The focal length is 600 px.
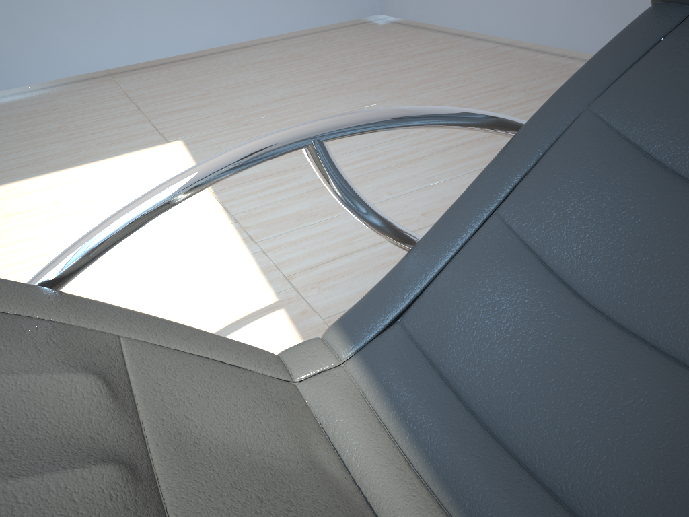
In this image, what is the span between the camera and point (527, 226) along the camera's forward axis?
0.80 metres

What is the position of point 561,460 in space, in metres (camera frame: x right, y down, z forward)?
(0.23, 0.21, 0.63)

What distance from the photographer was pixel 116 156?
110 inches

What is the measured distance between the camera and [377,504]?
0.67 meters

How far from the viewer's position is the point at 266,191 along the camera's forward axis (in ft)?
7.46

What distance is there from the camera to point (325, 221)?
2.01 meters

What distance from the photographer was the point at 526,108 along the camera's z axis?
9.15 feet

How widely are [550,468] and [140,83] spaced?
13.2 ft

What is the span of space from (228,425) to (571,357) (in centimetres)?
40

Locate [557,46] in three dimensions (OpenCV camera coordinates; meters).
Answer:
(1.26, -1.25, 3.53)

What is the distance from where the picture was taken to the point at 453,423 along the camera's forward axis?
720 millimetres

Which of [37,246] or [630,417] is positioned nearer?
[630,417]

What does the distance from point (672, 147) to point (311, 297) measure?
1035 millimetres

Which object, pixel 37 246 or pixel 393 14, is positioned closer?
pixel 37 246

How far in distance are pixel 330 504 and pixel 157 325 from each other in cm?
29

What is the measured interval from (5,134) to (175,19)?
1.69 meters

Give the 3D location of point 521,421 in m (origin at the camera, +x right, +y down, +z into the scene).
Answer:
(0.20, 0.19, 0.68)

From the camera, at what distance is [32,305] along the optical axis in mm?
626

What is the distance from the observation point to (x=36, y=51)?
162 inches

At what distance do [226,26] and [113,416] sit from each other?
4570mm

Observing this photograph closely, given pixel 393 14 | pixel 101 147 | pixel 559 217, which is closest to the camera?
pixel 559 217

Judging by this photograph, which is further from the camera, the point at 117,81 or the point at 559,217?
the point at 117,81

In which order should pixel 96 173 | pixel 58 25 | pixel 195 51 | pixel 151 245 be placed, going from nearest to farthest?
pixel 151 245 < pixel 96 173 < pixel 58 25 < pixel 195 51
